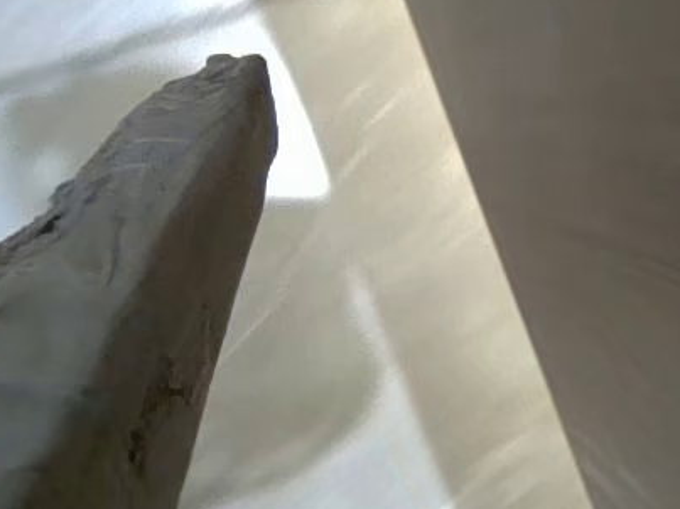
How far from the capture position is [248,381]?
0.507 m

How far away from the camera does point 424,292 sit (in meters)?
0.495

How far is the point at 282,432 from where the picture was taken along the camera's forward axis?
1.658ft

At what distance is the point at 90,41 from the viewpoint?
48.0cm

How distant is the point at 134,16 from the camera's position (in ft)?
1.568

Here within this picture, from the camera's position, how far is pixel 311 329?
0.498 m

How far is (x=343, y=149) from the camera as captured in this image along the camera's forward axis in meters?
0.485

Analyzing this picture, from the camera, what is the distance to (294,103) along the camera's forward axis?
0.489 meters

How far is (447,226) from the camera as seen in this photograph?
0.491m
